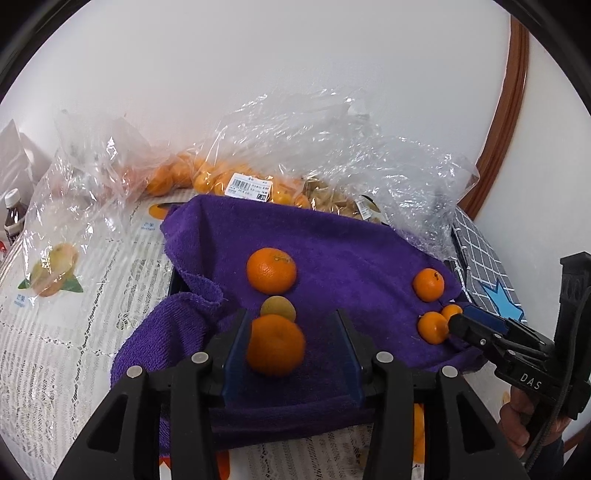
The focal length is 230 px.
Prompt: Can you see whether the point at (110,259) or the purple towel seen at (332,251) is farther from the camera?
Response: the purple towel seen at (332,251)

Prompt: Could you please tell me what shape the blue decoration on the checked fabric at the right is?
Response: A star

Prompt: dist the small greenish fruit seen at (277,308) to the point at (316,366)?
Response: approx. 52 mm

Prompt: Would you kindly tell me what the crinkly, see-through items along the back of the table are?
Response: Clear plastic bags of fruit

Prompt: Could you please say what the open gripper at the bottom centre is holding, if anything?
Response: It isn't holding anything; its jaws are open and empty.

Prompt: what depth is the orange seen at (275,345) at
Response: approx. 127 mm

Prompt: Tell me the distance from the viewpoint to the small greenish fruit seen at (277,308).
Response: approx. 159 mm

